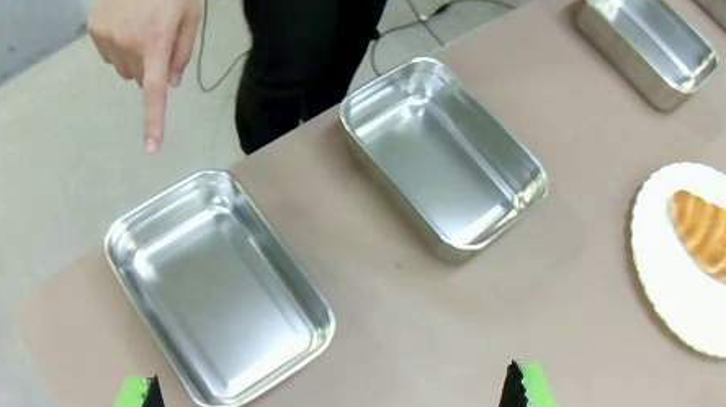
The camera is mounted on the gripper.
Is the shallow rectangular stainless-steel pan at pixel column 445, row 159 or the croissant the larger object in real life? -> The shallow rectangular stainless-steel pan.
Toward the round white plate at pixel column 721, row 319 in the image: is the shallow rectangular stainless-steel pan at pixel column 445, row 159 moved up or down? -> Down.
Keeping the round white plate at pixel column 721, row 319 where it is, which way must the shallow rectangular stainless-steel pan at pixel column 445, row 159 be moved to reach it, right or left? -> Right.
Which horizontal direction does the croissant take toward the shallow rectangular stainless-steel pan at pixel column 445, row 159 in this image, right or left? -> Left.
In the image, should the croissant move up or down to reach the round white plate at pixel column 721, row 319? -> Down.
